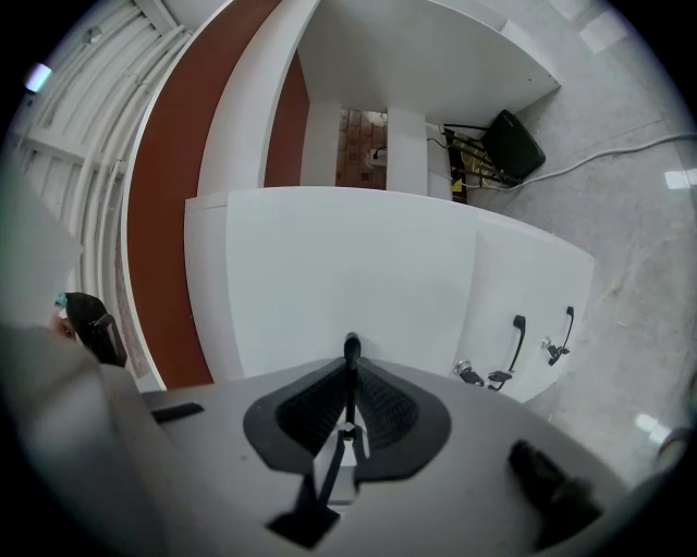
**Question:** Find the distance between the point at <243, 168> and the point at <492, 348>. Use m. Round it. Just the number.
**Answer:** 0.32

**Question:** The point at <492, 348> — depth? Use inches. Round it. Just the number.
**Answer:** 6

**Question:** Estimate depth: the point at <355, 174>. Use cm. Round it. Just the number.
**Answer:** 70

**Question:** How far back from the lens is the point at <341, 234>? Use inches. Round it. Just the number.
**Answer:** 4

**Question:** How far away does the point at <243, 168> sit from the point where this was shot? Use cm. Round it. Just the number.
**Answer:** 12

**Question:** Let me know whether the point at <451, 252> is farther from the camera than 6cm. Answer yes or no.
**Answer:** Yes.

